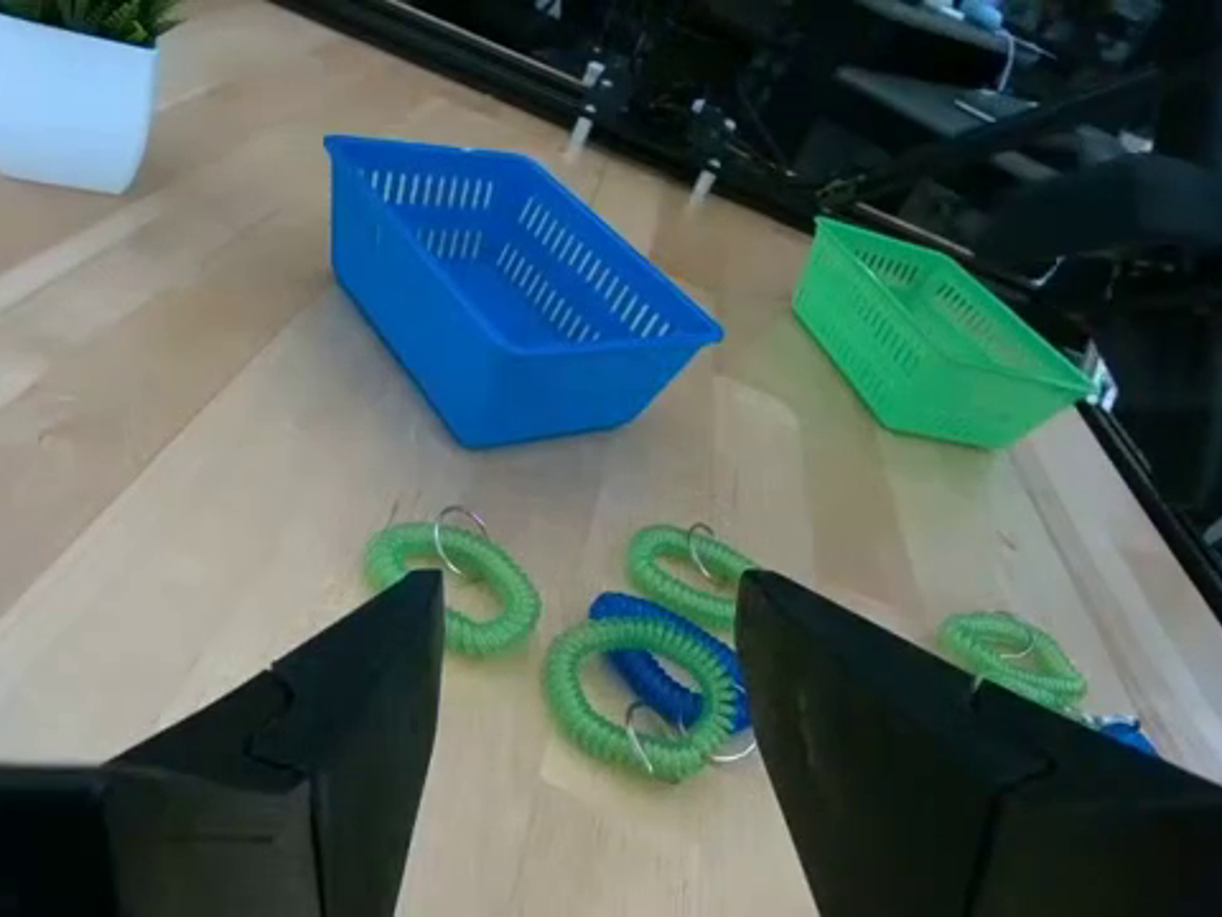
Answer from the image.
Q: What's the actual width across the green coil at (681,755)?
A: Approximately 6.0 cm.
